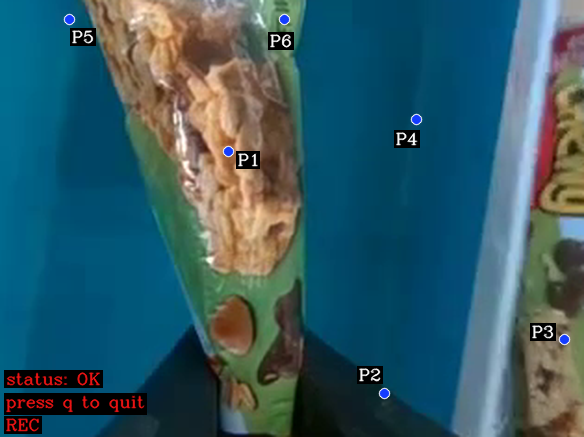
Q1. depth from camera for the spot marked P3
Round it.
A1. 6 inches

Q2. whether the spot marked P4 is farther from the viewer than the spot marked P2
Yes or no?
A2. Yes

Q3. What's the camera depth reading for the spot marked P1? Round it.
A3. 3 inches

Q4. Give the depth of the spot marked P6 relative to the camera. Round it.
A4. 3 inches

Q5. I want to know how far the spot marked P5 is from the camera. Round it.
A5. 7 inches

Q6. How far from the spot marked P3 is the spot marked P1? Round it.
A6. 4 inches

